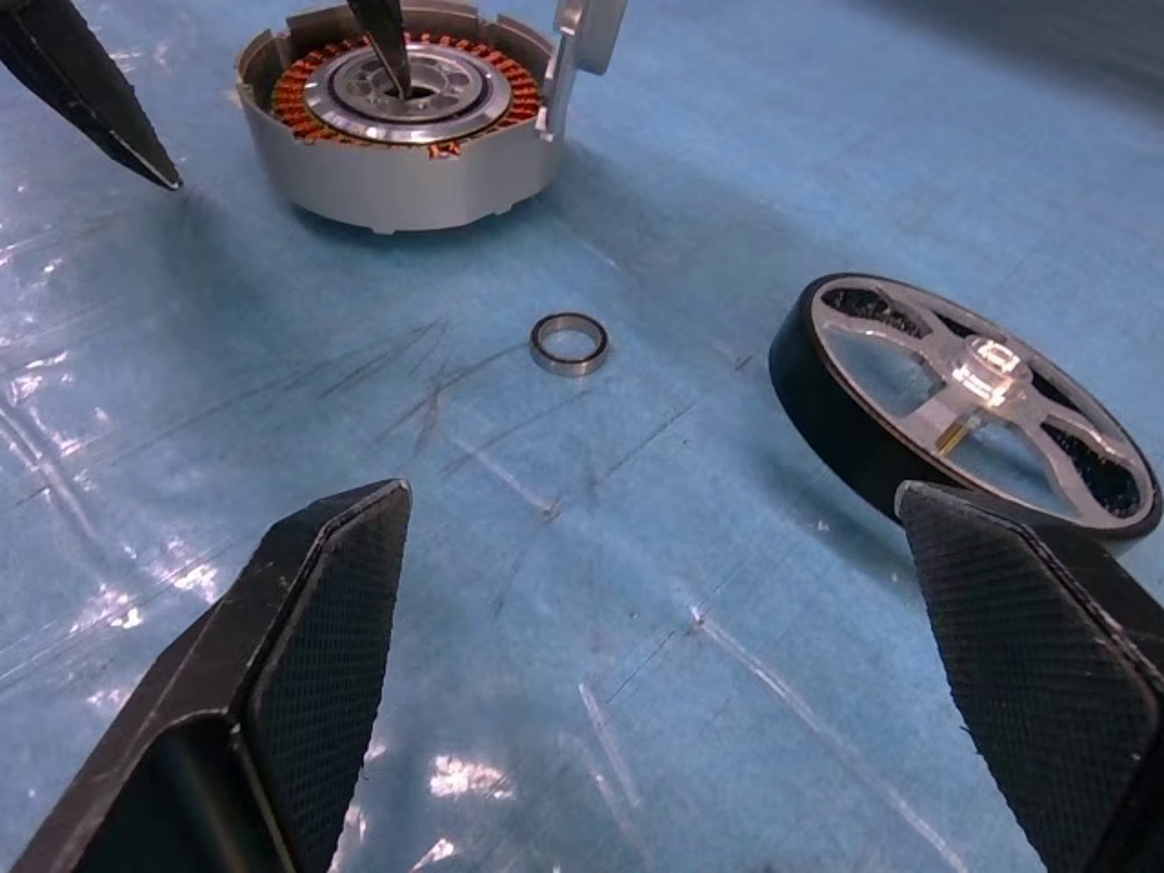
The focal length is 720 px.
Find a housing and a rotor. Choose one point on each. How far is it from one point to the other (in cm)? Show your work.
Housing: pixel (391, 173), depth ~ 18.6 cm
Rotor: pixel (983, 371), depth ~ 16.3 cm
Offset across the image ~ 15.1 cm
Depth offset = 18.6 - 16.3 = 2.3 cm
Distance = sqrt(offset across the image**2 + depth offset**2) = sqrt(15.1**2 + 2.3**2) = 15.3 cm
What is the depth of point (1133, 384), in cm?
22.9
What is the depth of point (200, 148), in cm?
23.3
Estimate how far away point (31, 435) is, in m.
0.161
